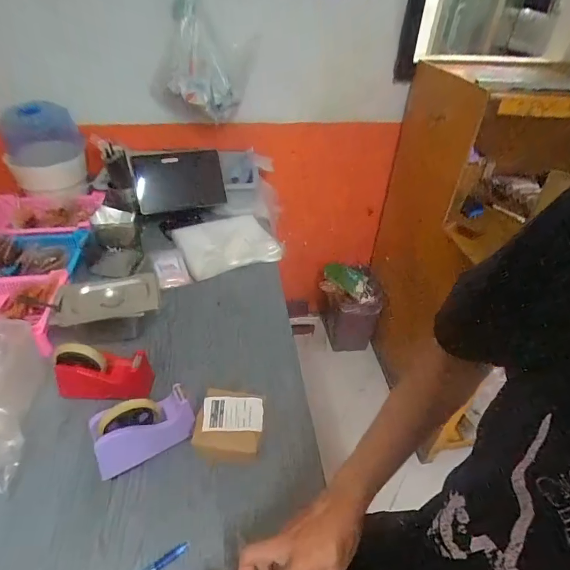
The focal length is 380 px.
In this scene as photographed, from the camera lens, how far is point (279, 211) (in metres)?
1.483

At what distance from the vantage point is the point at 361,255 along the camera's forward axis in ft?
6.285

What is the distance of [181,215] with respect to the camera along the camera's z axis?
1.110 meters

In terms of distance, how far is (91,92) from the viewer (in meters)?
1.101

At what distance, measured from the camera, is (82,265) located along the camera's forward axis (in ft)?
3.196

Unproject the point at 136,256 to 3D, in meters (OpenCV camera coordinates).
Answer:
(-0.379, -0.072, 0.976)

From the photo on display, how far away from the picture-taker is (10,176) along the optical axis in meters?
1.130

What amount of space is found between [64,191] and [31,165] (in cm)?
10.8

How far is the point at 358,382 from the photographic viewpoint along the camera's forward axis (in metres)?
1.796

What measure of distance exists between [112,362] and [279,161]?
0.965 meters

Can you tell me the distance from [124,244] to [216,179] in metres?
0.338

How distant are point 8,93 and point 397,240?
4.915 ft

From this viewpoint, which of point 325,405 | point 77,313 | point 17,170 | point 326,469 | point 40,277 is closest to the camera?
point 77,313

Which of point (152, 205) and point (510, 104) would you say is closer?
point (510, 104)

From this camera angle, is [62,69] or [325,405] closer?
[62,69]

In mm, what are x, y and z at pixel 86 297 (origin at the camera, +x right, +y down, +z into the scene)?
(-391, 25, 752)

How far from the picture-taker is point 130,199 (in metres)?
1.117

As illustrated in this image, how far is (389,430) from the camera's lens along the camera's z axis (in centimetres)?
47.7

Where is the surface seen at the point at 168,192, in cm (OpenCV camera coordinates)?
(-35.9, -28.4, 117.5)

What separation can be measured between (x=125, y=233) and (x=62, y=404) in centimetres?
48.9

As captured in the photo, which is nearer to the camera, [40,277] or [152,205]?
[40,277]

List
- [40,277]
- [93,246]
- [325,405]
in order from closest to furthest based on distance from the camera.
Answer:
[40,277] < [93,246] < [325,405]

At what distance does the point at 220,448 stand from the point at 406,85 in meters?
1.470
